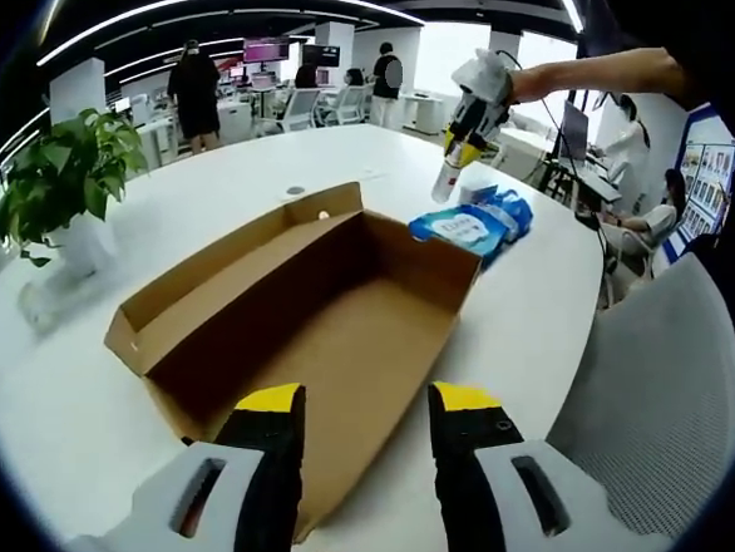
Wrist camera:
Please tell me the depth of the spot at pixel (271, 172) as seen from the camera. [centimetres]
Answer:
62.1
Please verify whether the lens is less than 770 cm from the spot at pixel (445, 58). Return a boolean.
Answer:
True
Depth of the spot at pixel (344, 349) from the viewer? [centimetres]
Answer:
27.2
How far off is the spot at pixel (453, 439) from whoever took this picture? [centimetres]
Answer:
6.7
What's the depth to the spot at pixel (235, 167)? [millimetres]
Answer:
655
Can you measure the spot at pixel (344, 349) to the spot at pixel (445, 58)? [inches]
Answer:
230.7
